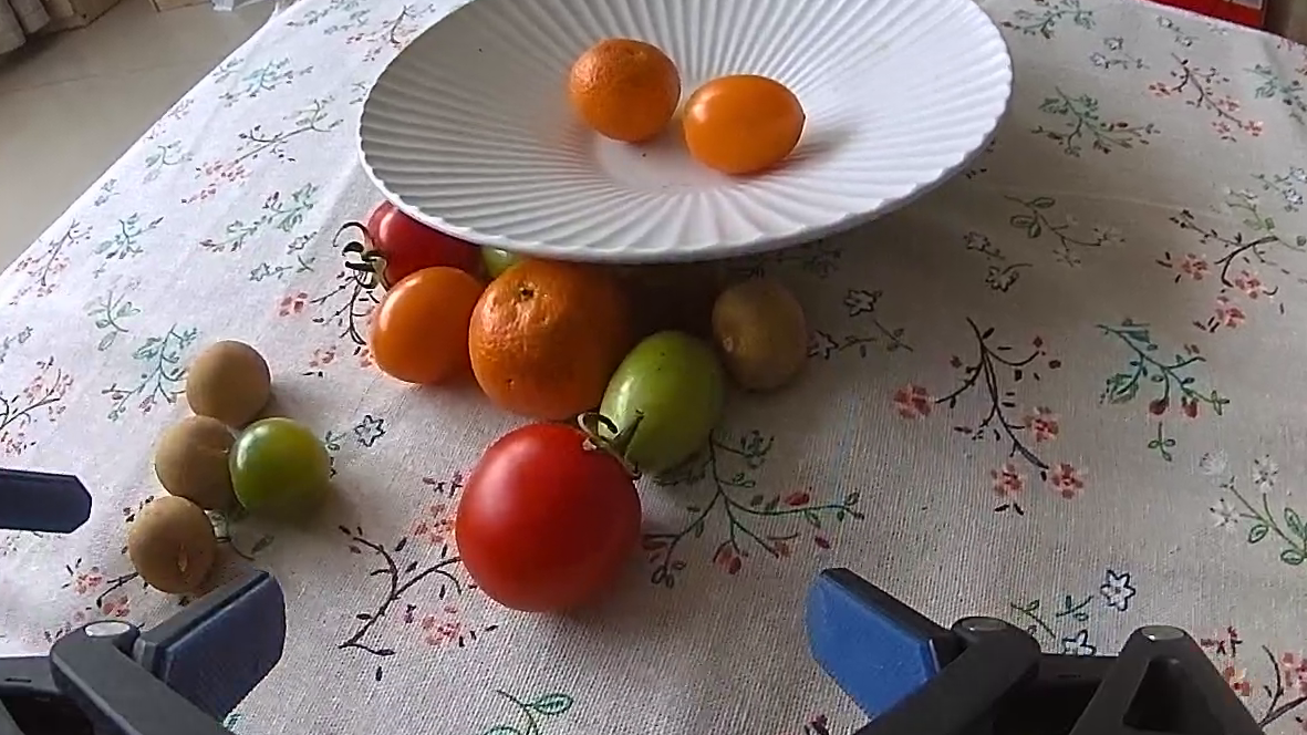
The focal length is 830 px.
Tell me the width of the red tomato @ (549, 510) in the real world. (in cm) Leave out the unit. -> 3.7
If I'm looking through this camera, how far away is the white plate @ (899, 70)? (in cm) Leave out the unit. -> 23.7
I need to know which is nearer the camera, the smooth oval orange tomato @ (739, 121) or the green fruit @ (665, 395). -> green fruit
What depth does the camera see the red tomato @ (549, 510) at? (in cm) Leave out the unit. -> 16.3
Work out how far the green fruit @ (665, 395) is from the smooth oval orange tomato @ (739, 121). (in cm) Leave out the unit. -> 10.1
